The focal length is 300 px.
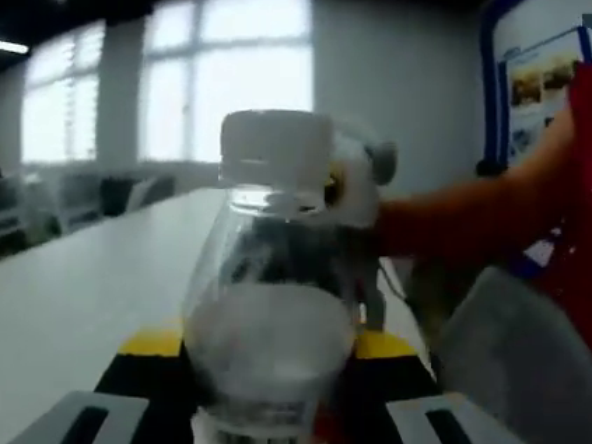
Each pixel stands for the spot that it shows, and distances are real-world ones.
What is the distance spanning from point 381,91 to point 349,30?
25.41 inches

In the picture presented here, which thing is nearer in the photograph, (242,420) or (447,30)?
(242,420)

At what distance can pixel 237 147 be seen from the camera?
0.069 metres

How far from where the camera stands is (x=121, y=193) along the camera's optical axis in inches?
92.26

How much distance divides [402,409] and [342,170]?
11.9cm

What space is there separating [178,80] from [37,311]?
2707 mm

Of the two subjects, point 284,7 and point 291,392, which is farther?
point 284,7

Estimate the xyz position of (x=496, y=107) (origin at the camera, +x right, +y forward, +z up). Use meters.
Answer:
(1.708, 1.935, 0.909)

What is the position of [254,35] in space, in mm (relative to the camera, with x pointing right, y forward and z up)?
(-355, 2367, 1737)

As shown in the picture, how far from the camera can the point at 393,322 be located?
589 mm

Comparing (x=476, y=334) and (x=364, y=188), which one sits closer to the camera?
(x=364, y=188)

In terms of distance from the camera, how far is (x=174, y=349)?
0.289 ft

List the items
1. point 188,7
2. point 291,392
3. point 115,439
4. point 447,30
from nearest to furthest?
point 115,439 → point 291,392 → point 447,30 → point 188,7

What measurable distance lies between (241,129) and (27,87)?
198.70 inches

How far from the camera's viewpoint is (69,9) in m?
2.182

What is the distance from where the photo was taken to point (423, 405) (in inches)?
2.38

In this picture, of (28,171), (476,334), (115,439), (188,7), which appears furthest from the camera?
(28,171)

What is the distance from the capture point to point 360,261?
0.582ft

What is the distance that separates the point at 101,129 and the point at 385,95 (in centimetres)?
300.6

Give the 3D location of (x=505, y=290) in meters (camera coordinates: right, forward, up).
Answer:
(0.345, 0.387, -0.115)

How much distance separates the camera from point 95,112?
2669mm

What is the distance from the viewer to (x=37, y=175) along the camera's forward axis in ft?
7.398

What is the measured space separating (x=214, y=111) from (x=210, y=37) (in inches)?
30.78
